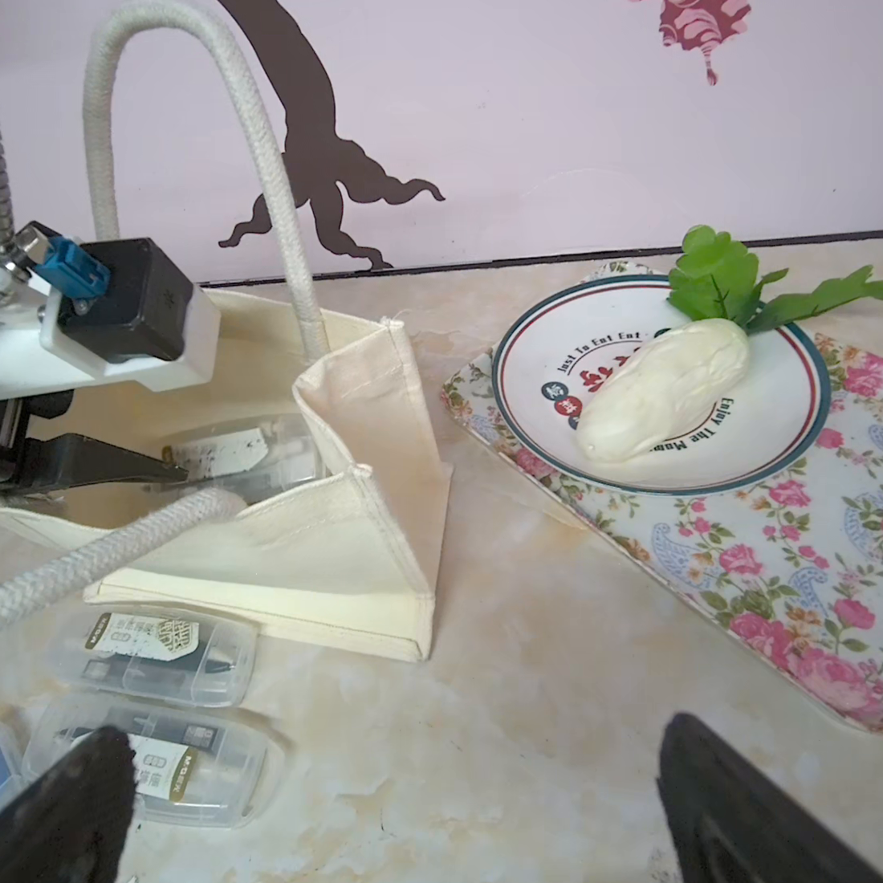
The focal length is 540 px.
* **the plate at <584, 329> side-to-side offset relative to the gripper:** 14 centimetres right
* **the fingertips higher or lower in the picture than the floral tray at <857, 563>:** lower
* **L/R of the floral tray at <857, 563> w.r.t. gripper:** right
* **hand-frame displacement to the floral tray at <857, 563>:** 24 centimetres right, 9 centimetres down and 16 centimetres forward
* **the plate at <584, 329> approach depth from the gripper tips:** 35 centimetres
